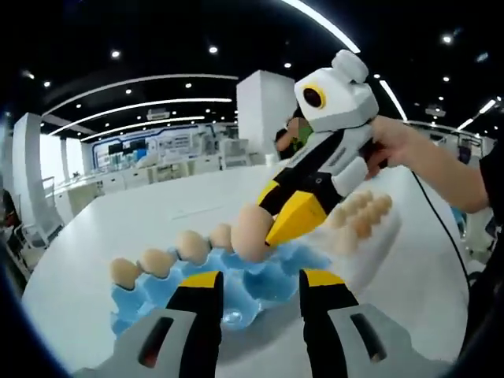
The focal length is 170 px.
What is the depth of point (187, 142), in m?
5.341
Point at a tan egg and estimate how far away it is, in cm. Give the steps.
Position in the image: (254, 222)
Edge pixels: (250, 261), (253, 204)
Size in the image = √((253 - 250)² + (261 - 204)²) = 57 px
True size ≈ 4.8 cm
Distance = focal length × true size / size in the image = 170 × 4.8 / 57 = 14.3 cm
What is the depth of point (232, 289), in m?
0.139
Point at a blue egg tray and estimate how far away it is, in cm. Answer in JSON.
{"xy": [256, 287], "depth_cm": 14.6}
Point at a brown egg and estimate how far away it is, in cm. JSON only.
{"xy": [193, 247], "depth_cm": 18.4}
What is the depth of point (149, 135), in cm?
478.5
